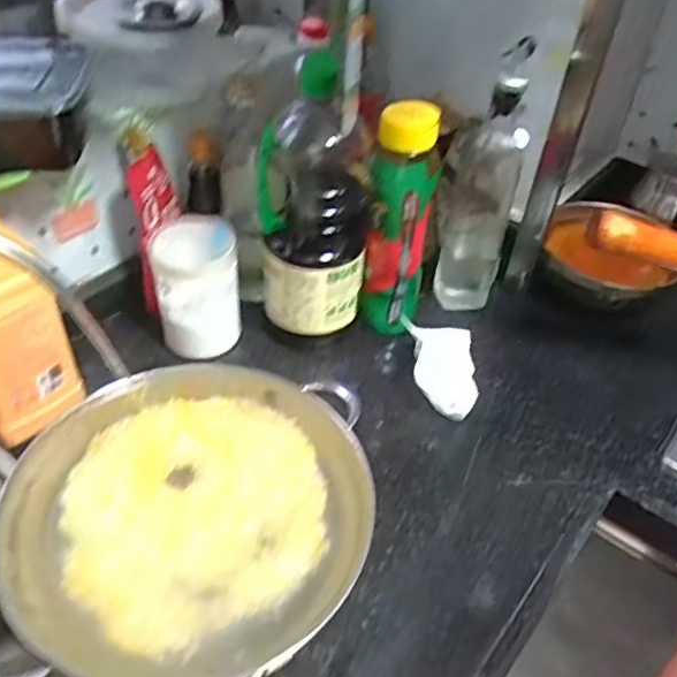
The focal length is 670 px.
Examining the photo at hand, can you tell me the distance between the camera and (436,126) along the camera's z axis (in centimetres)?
62.4

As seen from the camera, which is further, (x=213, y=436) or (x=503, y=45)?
(x=503, y=45)

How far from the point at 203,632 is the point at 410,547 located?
0.599 feet

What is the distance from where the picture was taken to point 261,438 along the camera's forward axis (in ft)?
1.905

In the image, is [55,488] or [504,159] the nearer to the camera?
[55,488]

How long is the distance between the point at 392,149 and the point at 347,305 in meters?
0.166

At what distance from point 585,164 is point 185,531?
821mm

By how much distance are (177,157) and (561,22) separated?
0.420m

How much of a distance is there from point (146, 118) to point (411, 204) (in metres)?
0.288

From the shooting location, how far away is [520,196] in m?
0.818

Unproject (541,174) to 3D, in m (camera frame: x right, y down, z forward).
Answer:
(0.240, -0.194, 0.789)

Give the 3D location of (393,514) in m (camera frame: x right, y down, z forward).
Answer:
(0.048, 0.154, 0.582)

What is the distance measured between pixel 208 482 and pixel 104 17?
44.5 centimetres

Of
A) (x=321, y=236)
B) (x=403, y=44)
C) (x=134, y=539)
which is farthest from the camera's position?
(x=403, y=44)

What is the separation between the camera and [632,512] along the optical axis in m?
0.606

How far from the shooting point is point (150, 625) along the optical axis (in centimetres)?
47.2

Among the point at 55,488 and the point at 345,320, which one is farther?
the point at 345,320

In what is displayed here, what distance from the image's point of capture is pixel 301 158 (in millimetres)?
603

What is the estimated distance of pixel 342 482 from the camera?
53.9 centimetres

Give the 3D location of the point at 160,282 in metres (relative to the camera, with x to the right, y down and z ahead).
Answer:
(-0.173, -0.054, 0.650)

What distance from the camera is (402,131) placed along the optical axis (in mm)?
619

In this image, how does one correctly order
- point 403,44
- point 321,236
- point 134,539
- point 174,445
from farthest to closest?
point 403,44, point 321,236, point 174,445, point 134,539

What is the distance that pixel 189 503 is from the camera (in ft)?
1.782
